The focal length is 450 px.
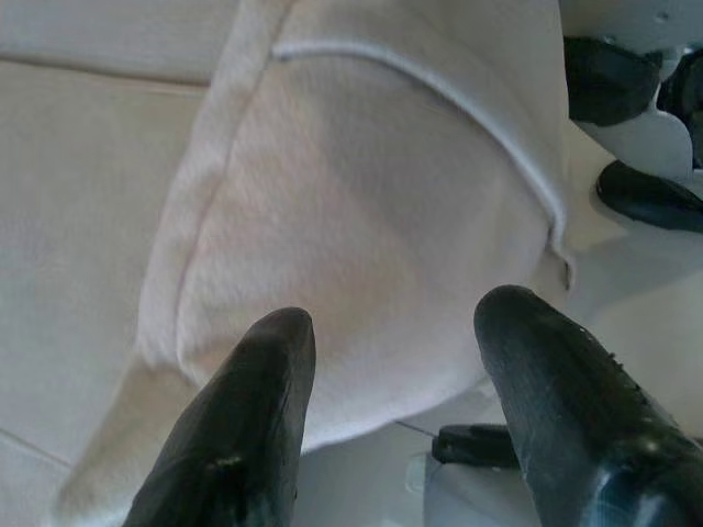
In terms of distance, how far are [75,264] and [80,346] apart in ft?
0.17

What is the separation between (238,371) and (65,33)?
37.4 cm

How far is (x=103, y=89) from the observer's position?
30.9 centimetres

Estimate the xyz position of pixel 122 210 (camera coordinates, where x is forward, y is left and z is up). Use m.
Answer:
(0.272, 0.143, 0.033)

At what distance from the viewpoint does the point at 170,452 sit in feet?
0.20

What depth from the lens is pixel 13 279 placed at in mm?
300

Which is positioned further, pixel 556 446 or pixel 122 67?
pixel 122 67

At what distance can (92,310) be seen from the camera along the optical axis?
10.55 inches

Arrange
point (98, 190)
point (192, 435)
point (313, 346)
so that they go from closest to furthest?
point (192, 435)
point (313, 346)
point (98, 190)

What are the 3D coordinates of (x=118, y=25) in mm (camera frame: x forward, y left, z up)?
(310, 166, 166)

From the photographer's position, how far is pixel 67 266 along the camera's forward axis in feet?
0.94

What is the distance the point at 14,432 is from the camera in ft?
0.92

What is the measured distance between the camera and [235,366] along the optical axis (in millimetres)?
73

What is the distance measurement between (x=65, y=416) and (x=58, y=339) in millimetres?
47

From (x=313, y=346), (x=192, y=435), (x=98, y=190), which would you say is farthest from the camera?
(x=98, y=190)

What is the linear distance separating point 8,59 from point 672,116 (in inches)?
20.83

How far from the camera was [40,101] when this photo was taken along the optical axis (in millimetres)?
324

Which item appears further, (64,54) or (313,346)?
(64,54)

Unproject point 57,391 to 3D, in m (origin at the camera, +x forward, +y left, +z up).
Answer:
(0.271, 0.182, -0.078)

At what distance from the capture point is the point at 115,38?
31.1 cm

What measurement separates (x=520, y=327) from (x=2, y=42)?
451 mm

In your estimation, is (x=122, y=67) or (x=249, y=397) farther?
(x=122, y=67)

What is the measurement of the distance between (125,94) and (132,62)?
0.03m
